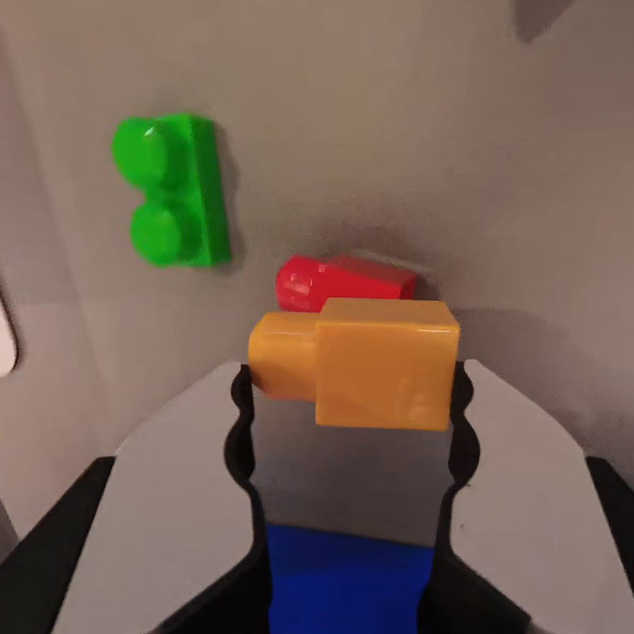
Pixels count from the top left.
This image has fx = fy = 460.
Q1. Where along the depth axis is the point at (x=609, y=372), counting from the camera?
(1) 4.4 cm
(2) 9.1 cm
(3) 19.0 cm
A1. (3)

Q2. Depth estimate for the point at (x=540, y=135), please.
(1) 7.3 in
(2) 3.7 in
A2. (1)

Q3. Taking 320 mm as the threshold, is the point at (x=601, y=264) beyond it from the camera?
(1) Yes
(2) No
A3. (2)

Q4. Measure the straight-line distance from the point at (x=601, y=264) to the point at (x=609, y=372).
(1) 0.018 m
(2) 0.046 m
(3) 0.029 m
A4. (2)

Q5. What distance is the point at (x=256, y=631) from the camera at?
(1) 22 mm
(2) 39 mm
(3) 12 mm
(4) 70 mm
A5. (4)

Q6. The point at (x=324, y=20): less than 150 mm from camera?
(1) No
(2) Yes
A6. (1)

